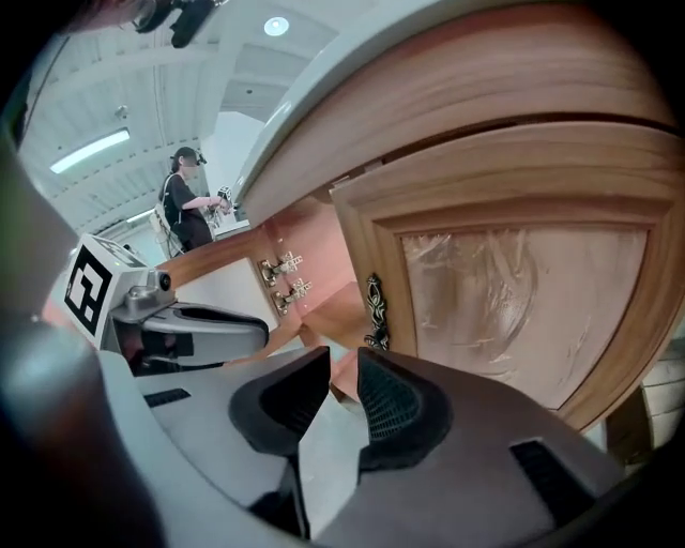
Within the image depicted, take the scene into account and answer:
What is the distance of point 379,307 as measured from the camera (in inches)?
5.88

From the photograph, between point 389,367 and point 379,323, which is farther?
point 379,323

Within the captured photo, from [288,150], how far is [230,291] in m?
0.285

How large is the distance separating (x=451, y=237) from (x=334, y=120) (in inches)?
5.01

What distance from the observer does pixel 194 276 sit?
24.1 cm

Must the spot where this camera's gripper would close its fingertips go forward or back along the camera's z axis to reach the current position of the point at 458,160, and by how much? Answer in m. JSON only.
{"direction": "back", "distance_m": 0.041}

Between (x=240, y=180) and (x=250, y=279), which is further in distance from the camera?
(x=250, y=279)

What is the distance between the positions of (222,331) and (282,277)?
0.274 metres

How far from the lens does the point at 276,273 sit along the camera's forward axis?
35.8 cm

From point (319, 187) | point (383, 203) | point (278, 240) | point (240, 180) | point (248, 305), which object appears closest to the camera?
point (383, 203)

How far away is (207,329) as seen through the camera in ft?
0.320

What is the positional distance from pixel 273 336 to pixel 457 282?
0.388 metres

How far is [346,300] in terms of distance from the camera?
45.7 centimetres

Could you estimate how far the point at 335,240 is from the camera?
1.676 ft

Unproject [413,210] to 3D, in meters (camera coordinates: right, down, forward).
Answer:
(0.046, -0.037, 0.098)

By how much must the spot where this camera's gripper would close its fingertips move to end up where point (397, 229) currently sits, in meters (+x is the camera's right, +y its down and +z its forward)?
(0.047, -0.081, 0.007)

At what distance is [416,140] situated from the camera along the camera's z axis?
7.9 centimetres

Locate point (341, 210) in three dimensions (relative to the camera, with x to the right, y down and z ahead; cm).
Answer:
(-0.1, -5.0, 13.8)

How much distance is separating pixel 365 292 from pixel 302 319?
12.06 inches

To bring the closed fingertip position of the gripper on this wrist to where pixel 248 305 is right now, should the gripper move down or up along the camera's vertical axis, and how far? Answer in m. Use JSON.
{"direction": "down", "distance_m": 0.031}

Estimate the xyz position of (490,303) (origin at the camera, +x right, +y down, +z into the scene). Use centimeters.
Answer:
(10.3, 2.5, 8.8)

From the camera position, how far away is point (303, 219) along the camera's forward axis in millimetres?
429

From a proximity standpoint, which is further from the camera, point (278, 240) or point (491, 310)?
point (278, 240)

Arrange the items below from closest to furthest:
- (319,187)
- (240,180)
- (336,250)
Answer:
(319,187) → (240,180) → (336,250)

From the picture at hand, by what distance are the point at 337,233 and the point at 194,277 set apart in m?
0.402

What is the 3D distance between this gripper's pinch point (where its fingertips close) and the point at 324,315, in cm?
31.8

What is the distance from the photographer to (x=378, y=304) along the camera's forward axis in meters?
0.149
